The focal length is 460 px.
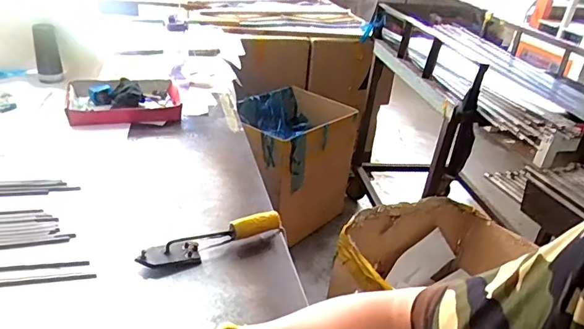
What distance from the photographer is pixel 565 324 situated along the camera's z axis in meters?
0.260

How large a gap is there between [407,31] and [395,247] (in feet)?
3.723

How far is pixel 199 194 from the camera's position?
1.020m

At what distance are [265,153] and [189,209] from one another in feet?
2.830

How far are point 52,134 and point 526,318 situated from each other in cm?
119.7

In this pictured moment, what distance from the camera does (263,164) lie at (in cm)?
182.9

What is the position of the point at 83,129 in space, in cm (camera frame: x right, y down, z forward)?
(-56.1, -9.4, 122.5)

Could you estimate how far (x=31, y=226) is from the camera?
86.1 cm

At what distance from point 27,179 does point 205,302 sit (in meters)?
0.562

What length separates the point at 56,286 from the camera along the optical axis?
73.7 cm

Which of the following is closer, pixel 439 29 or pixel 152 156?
pixel 152 156

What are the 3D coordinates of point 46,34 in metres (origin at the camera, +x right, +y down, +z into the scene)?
(-0.798, -0.423, 1.480)

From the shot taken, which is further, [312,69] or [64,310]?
[312,69]

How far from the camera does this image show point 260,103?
2232 millimetres

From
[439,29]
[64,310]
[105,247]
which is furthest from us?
[439,29]

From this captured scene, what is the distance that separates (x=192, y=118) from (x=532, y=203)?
96.6cm

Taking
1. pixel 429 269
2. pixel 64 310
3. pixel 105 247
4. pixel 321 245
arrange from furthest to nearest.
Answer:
pixel 321 245, pixel 429 269, pixel 105 247, pixel 64 310

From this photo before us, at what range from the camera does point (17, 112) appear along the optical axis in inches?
50.86

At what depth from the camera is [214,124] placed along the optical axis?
4.459 ft

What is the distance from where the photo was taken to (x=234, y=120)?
1.388 metres

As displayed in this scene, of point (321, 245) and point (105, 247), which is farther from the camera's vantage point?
point (321, 245)

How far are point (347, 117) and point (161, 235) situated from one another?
55.72 inches

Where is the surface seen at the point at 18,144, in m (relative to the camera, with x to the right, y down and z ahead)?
(-0.674, -0.050, 1.123)
